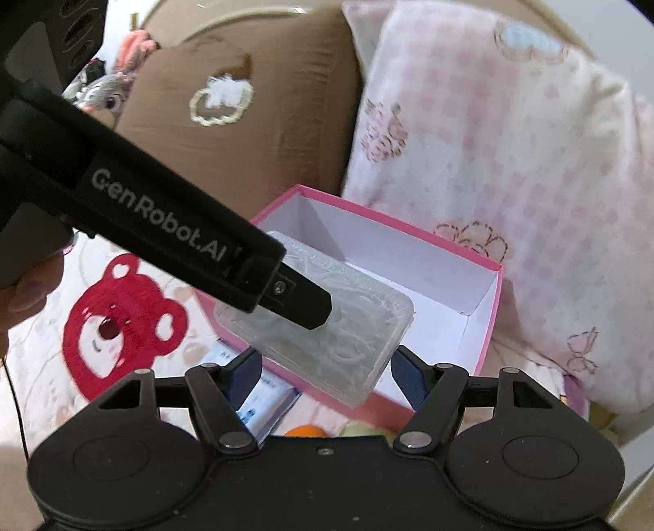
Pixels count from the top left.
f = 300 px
Of pixel 504,54 and the brown pillow @ 245,134, which one is farther from the camera? -> the brown pillow @ 245,134
what's the real distance the blue-and-white packet @ 261,402 to pixel 465,350
[cm] Roughly is fine. -> 24cm
the depth at the blue-and-white packet @ 261,402? [cm] Roughly is fine. -> 31cm
How far away does pixel 300,27 sit from the point where this was shot? [cm] Roughly is fine. -> 30cm
